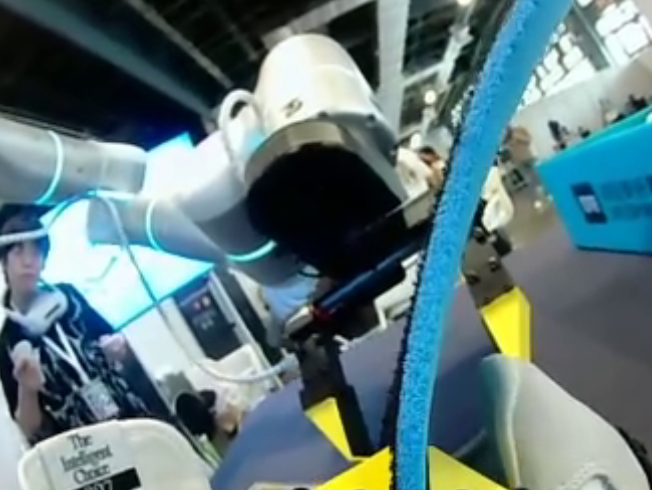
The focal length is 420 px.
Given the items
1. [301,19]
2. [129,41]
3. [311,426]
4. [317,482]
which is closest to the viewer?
[317,482]

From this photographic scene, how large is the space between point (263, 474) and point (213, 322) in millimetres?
4338

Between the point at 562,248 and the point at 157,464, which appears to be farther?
the point at 562,248

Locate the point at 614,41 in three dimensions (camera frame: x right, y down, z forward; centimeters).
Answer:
(454.4, -365.3, 528.1)

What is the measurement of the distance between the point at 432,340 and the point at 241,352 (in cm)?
457.9

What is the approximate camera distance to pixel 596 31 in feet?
18.174

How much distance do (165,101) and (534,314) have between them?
261.73 inches

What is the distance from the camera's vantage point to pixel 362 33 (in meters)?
6.798

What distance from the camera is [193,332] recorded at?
180.54 inches

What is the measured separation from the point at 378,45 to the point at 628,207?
7.446 metres

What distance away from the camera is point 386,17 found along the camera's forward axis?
20.712 feet

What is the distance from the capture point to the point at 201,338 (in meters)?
4.580

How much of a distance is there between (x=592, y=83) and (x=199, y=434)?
24.884 ft

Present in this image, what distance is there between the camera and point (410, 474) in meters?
0.077

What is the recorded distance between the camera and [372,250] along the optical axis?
23.8 centimetres

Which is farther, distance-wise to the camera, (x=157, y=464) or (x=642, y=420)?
(x=642, y=420)

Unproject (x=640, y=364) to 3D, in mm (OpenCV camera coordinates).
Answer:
(214, 79, 223)

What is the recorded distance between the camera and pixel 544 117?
21.240 ft

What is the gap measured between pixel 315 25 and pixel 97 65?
3.442m

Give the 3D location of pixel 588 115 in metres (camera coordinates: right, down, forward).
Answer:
(4.334, -2.381, 5.994)

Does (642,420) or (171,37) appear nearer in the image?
(642,420)

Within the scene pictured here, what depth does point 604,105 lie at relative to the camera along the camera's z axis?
5.775 meters

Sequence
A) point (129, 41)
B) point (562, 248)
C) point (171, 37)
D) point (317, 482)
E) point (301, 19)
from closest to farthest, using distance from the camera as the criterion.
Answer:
point (317, 482)
point (562, 248)
point (129, 41)
point (171, 37)
point (301, 19)
